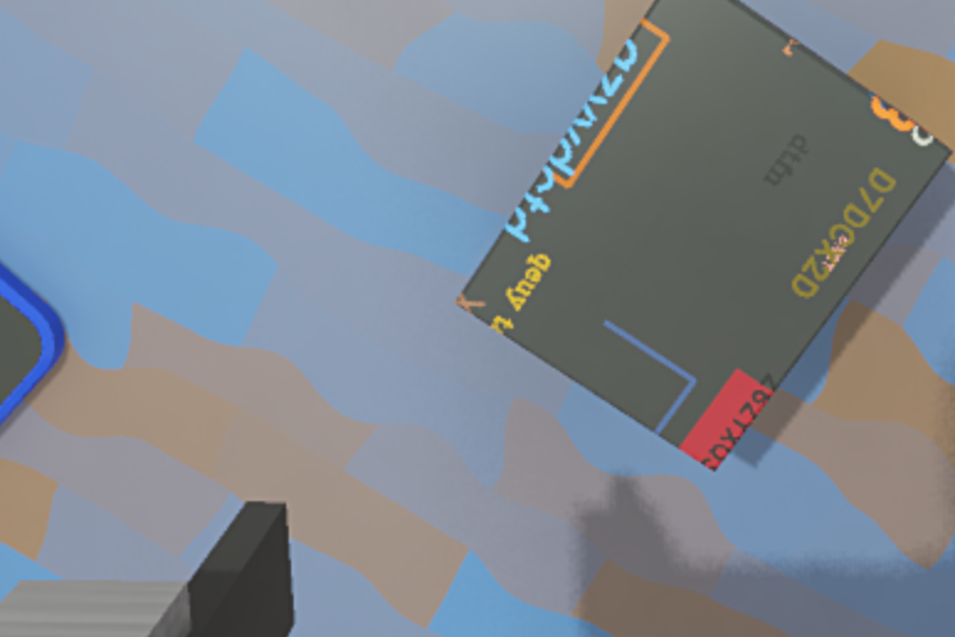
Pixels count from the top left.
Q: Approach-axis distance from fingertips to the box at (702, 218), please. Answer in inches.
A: 4.2 inches ahead.
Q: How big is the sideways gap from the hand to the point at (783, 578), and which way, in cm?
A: Should be 3.1 centimeters right.
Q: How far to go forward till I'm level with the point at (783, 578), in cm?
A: Still 15.5 centimeters.
